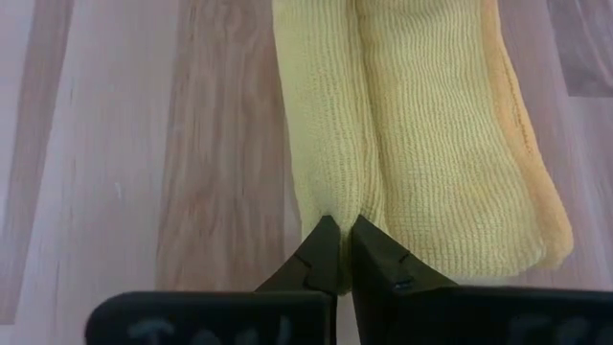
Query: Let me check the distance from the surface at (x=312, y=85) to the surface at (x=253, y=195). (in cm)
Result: 4.6 cm
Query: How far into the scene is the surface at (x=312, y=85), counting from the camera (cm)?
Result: 10.8 cm
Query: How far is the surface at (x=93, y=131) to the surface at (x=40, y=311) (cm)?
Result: 6.5 cm
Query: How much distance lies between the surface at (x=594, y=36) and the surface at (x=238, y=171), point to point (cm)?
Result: 17.8 cm
